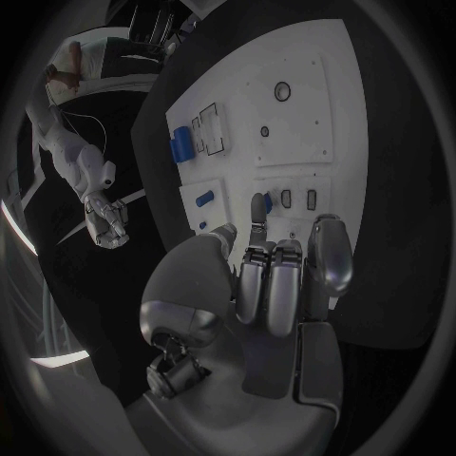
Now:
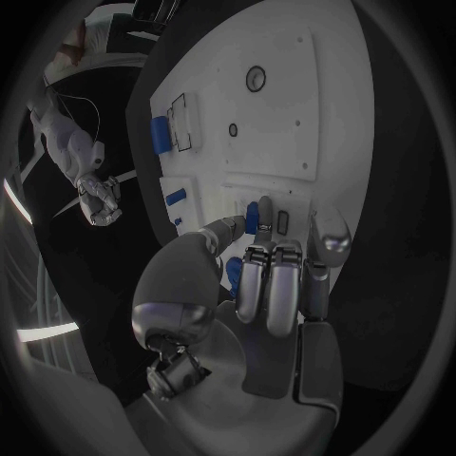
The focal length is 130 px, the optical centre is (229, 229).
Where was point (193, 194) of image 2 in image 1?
[222, 193]
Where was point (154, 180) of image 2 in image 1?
[168, 195]
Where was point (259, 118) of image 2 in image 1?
[287, 121]
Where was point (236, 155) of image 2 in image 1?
[268, 151]
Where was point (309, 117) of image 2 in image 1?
[324, 117]
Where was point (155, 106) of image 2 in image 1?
[172, 120]
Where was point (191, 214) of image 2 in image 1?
[219, 213]
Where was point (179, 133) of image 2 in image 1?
[207, 139]
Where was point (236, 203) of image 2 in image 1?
[268, 193]
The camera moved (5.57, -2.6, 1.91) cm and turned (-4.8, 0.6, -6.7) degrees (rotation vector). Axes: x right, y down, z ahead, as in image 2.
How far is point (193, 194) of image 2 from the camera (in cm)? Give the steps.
In image 1: (222, 193)
Lens distortion: too large to triangulate
Estimated depth ≈ 22.1 cm
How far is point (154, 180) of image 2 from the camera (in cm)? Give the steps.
In image 1: (168, 195)
Lens distortion: too large to triangulate
Estimated depth ≈ 38.4 cm
